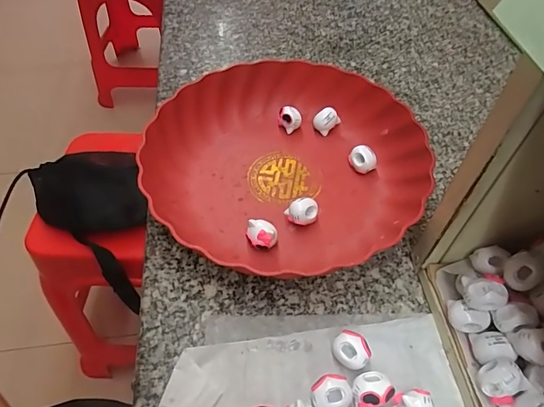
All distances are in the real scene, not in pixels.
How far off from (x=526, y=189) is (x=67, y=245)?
62.7cm

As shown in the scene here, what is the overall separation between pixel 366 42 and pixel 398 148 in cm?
22.5

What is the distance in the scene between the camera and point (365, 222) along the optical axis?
0.352 meters

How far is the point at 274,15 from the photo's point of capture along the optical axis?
58.2 centimetres

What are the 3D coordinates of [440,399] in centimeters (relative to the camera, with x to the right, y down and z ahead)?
(11.0, 12.8, 26.5)

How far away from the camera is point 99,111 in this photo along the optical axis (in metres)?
2.044

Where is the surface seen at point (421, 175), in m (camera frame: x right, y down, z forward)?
(0.124, -0.023, 0.337)

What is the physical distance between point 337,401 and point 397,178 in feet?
0.659

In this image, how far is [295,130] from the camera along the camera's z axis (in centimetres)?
42.1

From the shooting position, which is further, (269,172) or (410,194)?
(269,172)

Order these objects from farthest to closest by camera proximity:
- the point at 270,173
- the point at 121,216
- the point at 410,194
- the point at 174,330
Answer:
the point at 121,216
the point at 270,173
the point at 410,194
the point at 174,330

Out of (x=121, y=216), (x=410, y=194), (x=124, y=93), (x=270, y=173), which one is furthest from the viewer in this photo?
(x=124, y=93)

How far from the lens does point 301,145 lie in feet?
1.361

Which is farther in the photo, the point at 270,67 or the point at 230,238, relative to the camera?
the point at 270,67

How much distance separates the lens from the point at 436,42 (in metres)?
0.540

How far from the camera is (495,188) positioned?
0.236 m

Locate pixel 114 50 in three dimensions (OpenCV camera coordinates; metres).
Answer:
(-0.764, -0.744, 1.970)

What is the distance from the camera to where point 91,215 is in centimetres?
62.3

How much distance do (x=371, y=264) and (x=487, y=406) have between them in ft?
0.400

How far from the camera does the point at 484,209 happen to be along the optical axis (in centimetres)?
25.1

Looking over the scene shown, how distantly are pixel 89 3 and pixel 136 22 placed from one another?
47.7 cm

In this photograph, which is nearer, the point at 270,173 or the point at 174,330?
the point at 174,330

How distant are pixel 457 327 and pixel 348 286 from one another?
8.2 cm
